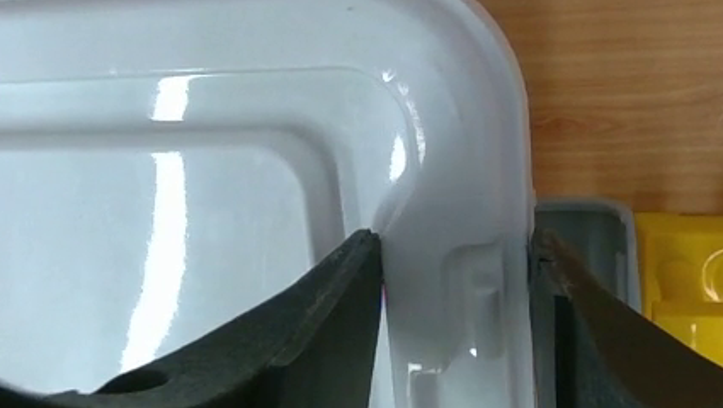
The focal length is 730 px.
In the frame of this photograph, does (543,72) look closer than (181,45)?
No

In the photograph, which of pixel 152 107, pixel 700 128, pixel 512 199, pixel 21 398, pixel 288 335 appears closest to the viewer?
pixel 21 398

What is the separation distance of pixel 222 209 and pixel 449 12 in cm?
6.4

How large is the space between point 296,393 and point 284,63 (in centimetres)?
7.9

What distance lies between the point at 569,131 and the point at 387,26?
15.9 centimetres

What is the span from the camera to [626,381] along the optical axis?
0.071m

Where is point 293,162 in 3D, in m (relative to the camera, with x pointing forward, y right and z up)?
(0.153, -0.013, 0.009)

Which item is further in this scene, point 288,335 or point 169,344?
point 169,344

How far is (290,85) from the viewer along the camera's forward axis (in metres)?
0.148

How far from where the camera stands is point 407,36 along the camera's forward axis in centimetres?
13.5

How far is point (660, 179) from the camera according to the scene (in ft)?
0.883

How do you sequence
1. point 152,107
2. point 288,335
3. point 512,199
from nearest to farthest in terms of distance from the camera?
point 288,335 < point 512,199 < point 152,107

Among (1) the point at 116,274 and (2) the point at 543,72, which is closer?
(1) the point at 116,274

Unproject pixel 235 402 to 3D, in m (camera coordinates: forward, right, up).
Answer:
(0.068, -0.011, -0.017)

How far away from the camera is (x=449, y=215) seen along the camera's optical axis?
0.141m

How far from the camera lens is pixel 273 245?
0.161m

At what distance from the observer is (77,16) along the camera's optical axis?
15.9cm

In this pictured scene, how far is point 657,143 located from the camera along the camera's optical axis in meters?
0.266

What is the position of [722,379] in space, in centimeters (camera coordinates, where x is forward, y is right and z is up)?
(7.1, 3.7, -1.8)

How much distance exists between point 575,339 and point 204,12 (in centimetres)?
9.9

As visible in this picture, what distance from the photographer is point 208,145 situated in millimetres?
158

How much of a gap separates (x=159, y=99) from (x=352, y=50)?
0.044m

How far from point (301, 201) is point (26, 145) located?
6.4 centimetres
